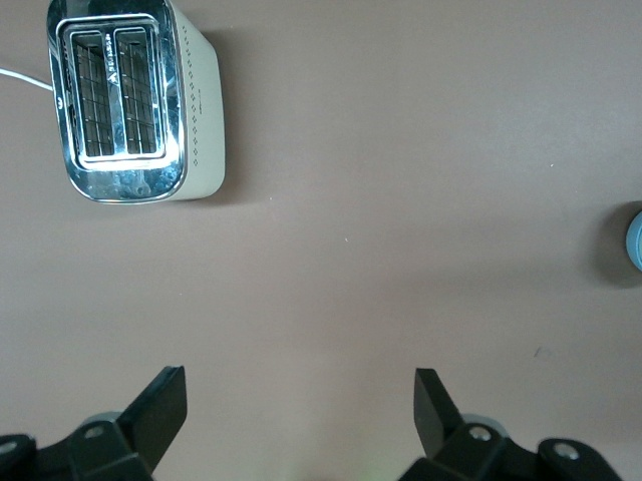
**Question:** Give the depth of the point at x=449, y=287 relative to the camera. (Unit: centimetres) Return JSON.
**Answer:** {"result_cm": 63.7}

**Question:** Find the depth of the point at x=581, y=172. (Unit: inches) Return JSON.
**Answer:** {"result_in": 23.7}

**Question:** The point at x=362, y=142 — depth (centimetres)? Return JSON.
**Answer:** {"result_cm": 61.3}

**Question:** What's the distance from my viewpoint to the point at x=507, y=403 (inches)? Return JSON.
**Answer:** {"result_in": 25.9}

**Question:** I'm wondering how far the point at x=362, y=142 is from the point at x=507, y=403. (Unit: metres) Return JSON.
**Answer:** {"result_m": 0.502}

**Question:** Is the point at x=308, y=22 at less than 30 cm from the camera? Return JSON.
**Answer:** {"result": false}

